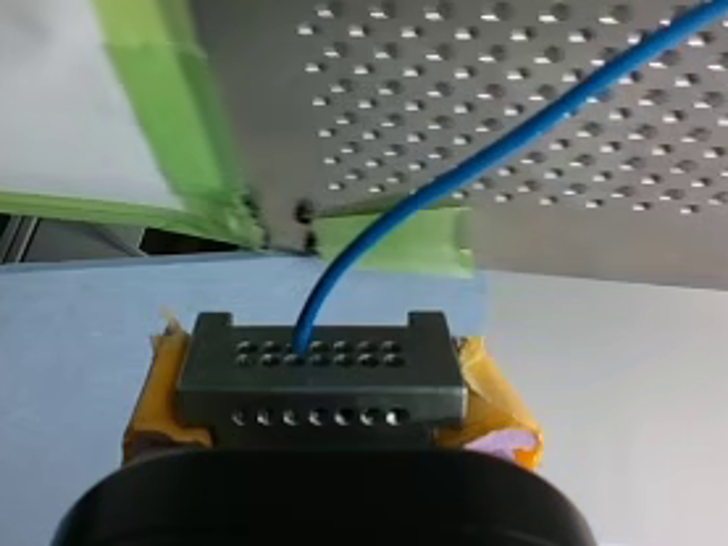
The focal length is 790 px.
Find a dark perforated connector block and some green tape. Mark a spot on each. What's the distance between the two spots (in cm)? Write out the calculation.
Dark perforated connector block: at (361, 395), depth ≈ 11.0 cm
Green tape: at (424, 245), depth ≈ 39.5 cm
Gap across the image ≈ 5.7 cm
Depth gap = 39.5 - 11.0 = 28.5 cm
Total distance = √(gap across the image² + depth gap²) = √(5.7² + 28.5²) = 29.1 cm
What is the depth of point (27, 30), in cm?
34.0
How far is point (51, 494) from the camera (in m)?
0.696
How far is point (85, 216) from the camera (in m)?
0.472
